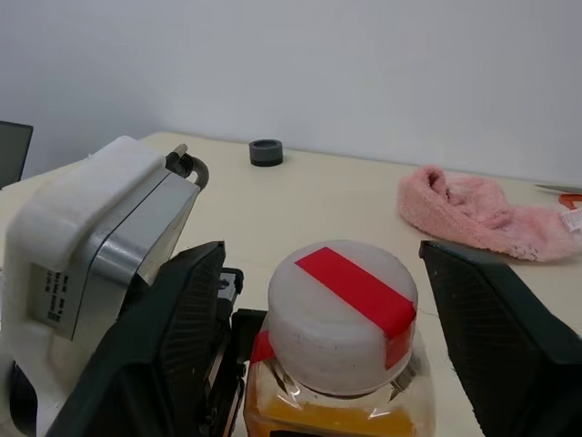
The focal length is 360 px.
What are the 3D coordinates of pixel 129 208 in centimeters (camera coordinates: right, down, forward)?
(-3.9, -0.3, 8.8)

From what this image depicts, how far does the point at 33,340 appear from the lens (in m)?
0.09

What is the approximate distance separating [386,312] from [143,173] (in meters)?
0.07

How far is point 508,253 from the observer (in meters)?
0.38

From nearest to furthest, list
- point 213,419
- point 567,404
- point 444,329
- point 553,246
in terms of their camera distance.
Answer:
point 567,404 < point 444,329 < point 213,419 < point 553,246

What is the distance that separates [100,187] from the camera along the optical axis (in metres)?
0.08

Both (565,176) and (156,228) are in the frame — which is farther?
(565,176)

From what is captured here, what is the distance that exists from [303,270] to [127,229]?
43 mm

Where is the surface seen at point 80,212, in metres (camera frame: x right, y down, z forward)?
(-0.045, -0.002, 0.077)

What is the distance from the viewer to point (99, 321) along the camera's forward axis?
0.09 meters

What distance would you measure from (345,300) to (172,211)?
0.162 ft

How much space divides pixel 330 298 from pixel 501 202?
16.07 inches

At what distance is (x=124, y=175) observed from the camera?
0.09 metres

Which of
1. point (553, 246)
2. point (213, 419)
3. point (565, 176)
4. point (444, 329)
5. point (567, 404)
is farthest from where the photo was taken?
point (565, 176)

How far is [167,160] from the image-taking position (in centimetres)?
10.8

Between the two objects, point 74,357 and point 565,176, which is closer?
point 74,357

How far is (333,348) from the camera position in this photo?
7.7 cm

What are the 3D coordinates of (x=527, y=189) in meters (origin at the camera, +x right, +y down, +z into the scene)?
(0.356, -0.047, 0.537)

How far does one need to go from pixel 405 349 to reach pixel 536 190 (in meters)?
0.57

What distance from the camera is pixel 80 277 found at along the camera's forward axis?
0.08 meters

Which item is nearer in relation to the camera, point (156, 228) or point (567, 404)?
point (567, 404)

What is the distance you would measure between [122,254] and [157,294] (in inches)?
0.72

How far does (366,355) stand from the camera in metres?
0.08
